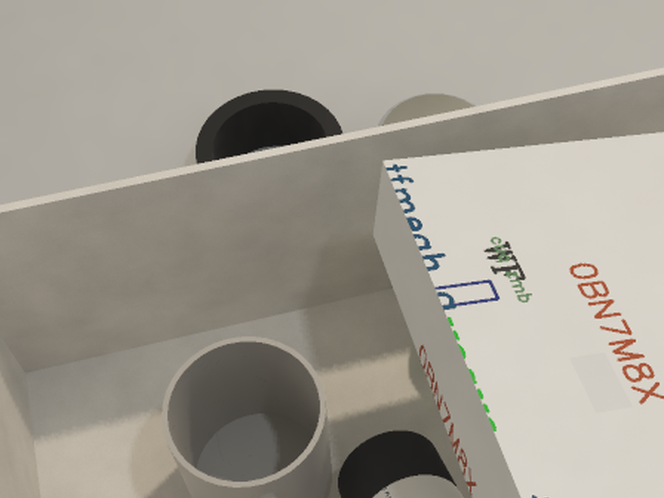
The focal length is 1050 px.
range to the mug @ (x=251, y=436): 641 mm
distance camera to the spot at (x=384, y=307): 690 mm
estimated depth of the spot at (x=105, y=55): 816 mm
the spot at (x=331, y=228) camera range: 620 mm
